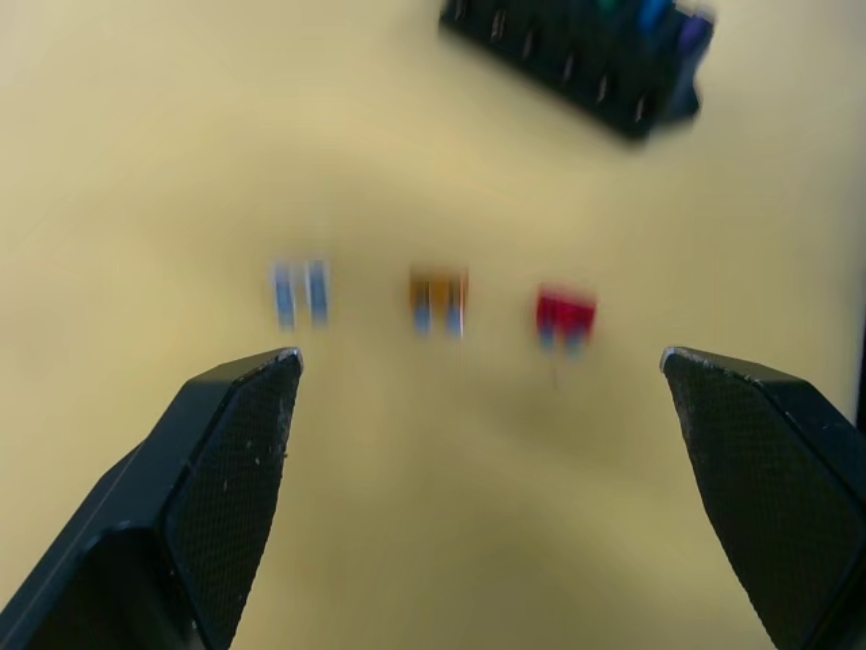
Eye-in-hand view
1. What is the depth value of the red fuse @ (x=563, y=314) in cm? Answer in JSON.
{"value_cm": 17.9}
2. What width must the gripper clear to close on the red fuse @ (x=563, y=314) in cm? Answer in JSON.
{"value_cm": 1.8}
